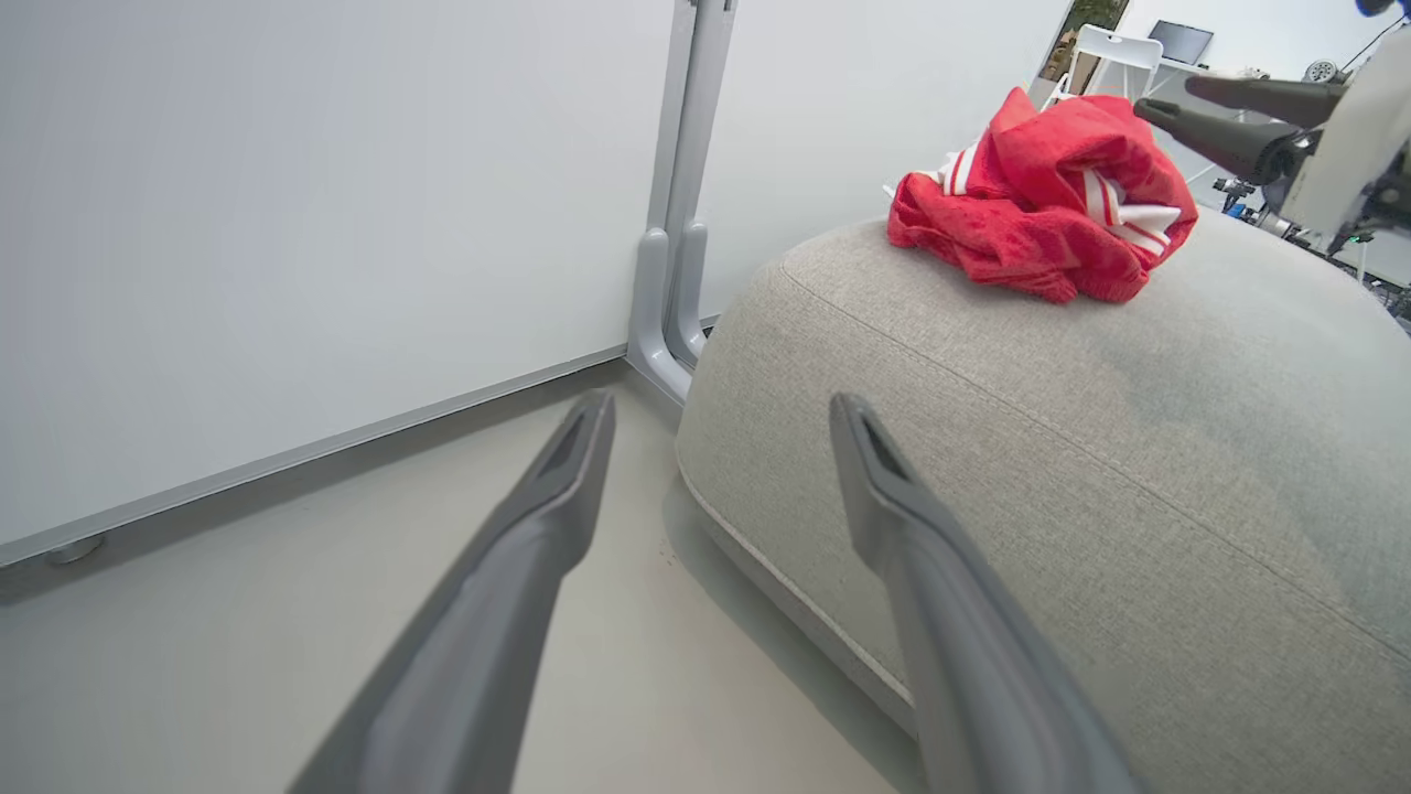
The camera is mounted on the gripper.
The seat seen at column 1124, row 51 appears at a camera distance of 8.1 ft.
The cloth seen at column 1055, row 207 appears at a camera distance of 1.1 ft.
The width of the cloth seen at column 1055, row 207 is 0.6 ft.
